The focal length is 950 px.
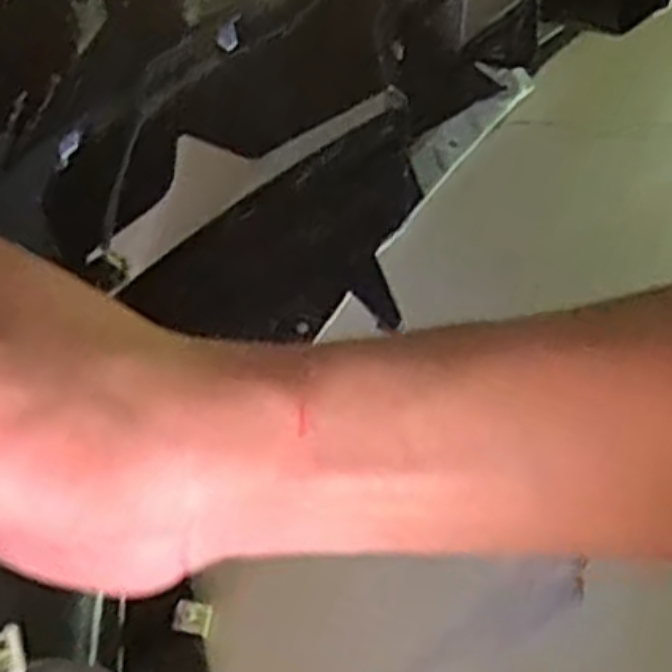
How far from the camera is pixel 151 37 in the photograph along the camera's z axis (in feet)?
1.423

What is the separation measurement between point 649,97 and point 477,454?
1.984 feet

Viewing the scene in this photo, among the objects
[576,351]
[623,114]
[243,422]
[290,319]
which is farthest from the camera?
[623,114]

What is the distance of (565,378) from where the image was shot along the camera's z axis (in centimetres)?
23.3

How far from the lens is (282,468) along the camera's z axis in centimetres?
21.7

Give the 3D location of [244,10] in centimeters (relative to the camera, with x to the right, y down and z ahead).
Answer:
(-4.9, -17.5, 49.4)

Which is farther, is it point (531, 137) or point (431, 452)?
point (531, 137)

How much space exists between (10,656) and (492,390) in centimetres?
16.5

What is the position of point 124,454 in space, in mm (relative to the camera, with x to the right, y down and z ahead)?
(-44, 24, 200)

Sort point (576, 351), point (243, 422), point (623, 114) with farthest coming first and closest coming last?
point (623, 114), point (576, 351), point (243, 422)

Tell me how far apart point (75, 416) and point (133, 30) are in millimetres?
288

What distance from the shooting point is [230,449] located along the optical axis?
0.212 metres

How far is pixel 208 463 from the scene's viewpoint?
0.687 ft

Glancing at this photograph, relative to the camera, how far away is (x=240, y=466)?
213 millimetres

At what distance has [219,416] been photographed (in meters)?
0.211

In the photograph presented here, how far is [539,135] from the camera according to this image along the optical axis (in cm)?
77.3

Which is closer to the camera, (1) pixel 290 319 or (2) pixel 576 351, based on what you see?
(2) pixel 576 351

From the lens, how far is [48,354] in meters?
0.196

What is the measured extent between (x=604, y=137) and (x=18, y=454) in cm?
67.7

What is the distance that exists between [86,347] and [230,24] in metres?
0.322

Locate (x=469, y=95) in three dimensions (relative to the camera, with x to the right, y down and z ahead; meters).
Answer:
(0.105, -0.188, 0.729)

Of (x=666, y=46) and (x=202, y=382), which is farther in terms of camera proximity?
(x=666, y=46)

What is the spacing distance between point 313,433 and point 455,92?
0.559 m
